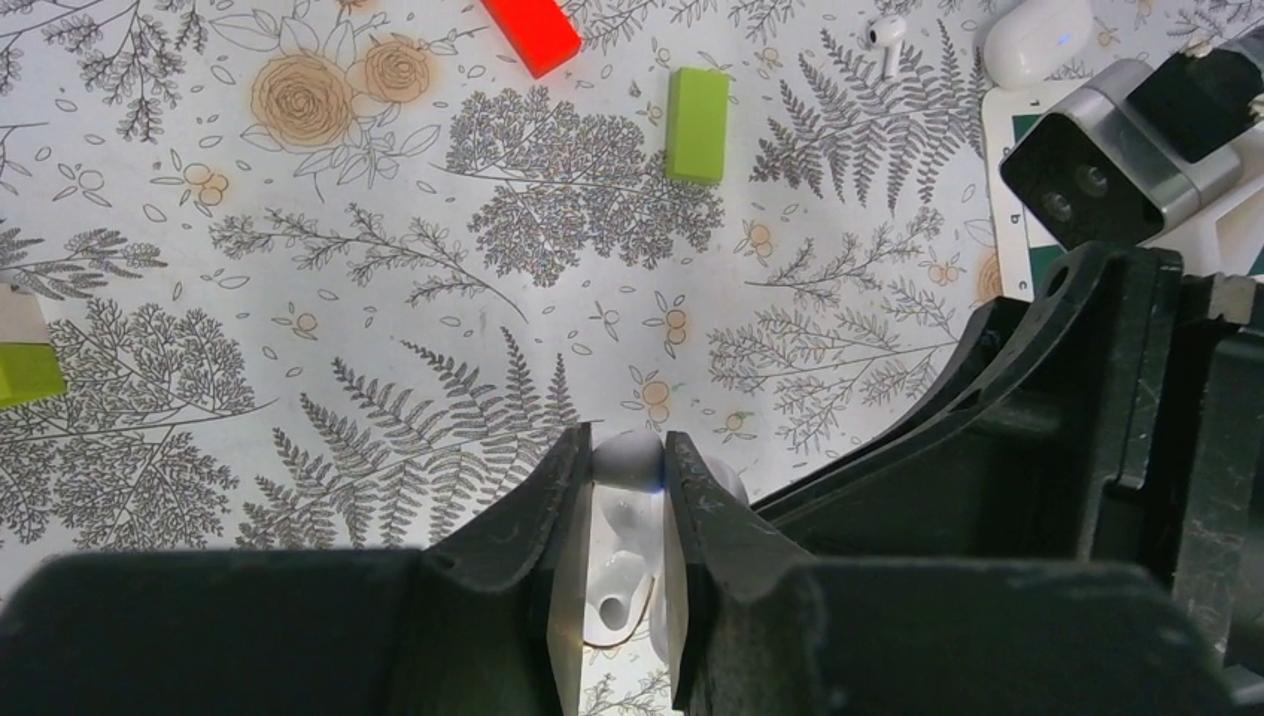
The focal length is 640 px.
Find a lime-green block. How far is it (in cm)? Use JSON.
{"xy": [699, 85], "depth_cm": 29.8}
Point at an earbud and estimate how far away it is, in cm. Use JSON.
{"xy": [880, 36], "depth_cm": 33.2}
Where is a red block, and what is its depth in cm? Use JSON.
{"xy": [537, 30], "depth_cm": 28.1}
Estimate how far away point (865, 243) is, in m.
0.335
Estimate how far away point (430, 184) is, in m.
0.281
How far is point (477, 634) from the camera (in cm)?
4.5
